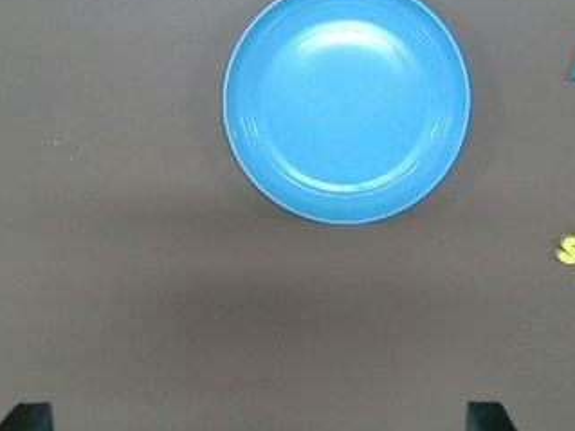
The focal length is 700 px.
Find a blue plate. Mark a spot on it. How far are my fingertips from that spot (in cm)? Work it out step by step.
Where the fingertips would meet: at (262, 418), depth ≈ 16.4 cm
Blue plate: at (346, 82), depth ≈ 57.4 cm
Ahead = object depth - fingertip depth = 57.4 - 16.4 = 41.0 cm
Right of the fingertips ≈ 4.3 cm
Down from the fingertips ≈ -12.1 cm
Total distance = √(ahead² + right² + down²) = √(41.0² + 4.3² + (-12.1)²) = 43.0 cm
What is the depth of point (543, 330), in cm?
61.6
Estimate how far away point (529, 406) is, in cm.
62.7
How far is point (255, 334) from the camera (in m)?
0.61
